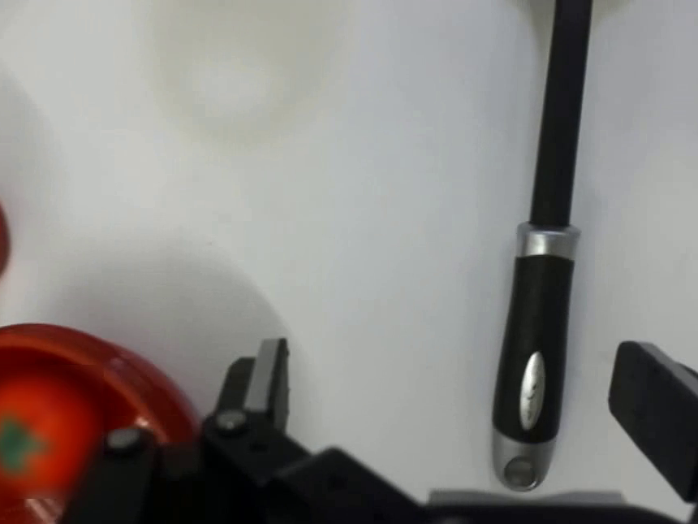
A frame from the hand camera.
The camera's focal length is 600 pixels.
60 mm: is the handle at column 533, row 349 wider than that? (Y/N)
N

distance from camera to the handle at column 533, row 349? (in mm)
258 mm

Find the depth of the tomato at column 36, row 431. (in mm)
286 mm

